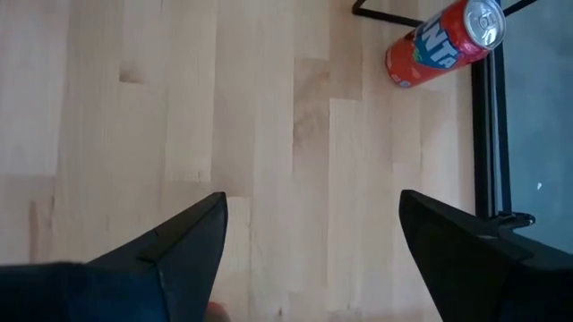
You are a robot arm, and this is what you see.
State whether the can at [454, 39] appears left or right of the gripper.
Answer:
The can at [454, 39]? right.
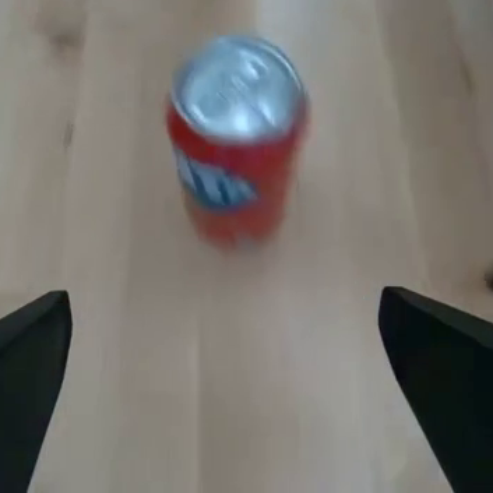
State whether the can at [236, 106] appears left or right of the gripper.
Answer:
The can at [236, 106]? right.
